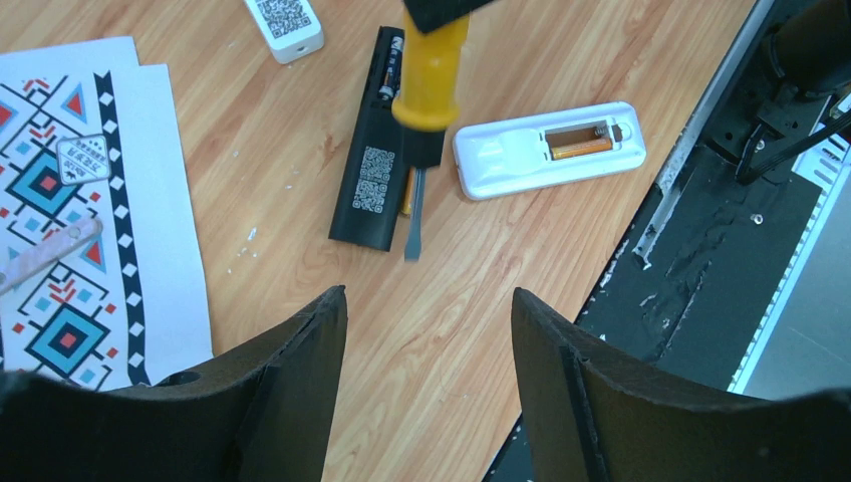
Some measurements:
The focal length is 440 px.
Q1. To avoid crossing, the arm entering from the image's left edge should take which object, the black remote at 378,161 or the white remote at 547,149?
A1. the black remote

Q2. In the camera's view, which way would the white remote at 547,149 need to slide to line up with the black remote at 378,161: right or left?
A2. left

